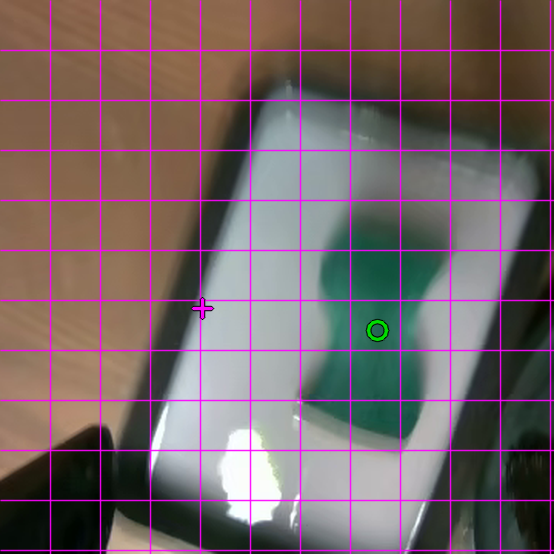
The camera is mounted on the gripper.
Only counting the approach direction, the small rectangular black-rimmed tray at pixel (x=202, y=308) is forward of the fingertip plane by 20.4cm.
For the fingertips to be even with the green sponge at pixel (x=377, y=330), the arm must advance 17.1cm.
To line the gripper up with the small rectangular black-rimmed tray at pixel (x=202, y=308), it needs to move 7.0cm left.
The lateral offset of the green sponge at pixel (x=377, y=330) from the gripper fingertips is 3.7cm right.
